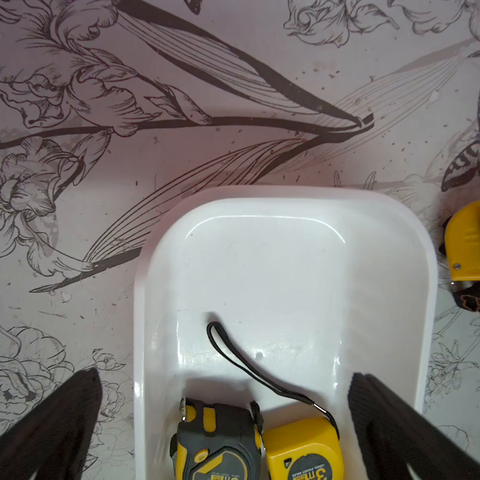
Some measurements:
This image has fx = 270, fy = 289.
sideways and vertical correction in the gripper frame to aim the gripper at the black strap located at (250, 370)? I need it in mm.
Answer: Right 18 mm, then down 99 mm
